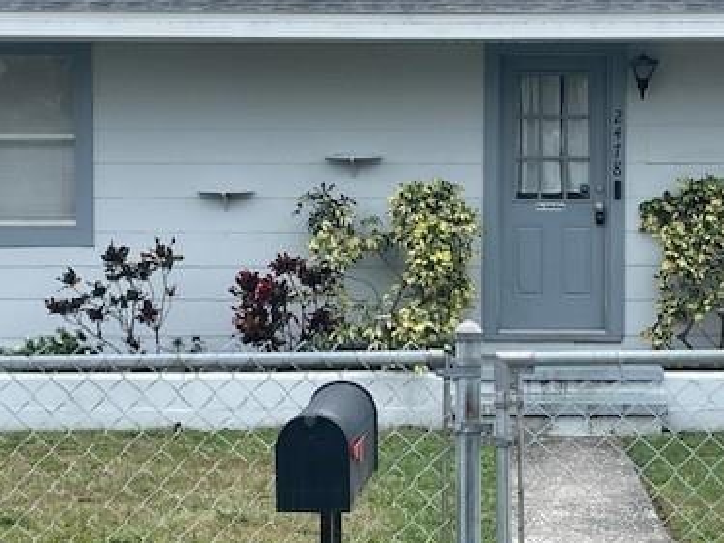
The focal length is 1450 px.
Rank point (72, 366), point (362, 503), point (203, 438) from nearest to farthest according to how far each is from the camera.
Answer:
point (72, 366) → point (362, 503) → point (203, 438)

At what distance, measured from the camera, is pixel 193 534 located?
6537 millimetres

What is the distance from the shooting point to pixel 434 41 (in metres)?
9.88

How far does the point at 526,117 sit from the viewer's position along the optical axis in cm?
1027

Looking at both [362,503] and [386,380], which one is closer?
[362,503]

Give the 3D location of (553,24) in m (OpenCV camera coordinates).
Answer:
(1.25, -1.61, 9.46)

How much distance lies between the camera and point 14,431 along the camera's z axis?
9.36 m

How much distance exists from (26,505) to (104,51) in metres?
4.19

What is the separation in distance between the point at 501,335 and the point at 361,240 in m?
1.20

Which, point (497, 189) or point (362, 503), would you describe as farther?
point (497, 189)

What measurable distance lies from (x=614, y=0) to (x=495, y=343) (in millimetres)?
2482

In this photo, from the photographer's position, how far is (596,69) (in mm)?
10159

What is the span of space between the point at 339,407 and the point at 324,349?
654cm

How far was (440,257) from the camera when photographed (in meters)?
9.55

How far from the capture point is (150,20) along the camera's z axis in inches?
385

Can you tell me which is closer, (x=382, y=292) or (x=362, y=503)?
(x=362, y=503)

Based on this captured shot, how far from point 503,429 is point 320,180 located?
22.9ft

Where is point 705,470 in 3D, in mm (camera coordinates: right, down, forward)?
(1856, 1073, 7731)

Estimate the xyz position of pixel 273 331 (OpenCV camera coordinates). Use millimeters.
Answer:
(-586, 402, 9722)

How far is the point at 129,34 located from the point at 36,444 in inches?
111

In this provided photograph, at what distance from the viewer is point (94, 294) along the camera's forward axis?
10021 mm

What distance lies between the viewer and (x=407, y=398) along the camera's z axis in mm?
9410

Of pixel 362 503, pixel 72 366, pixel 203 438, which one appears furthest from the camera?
pixel 203 438
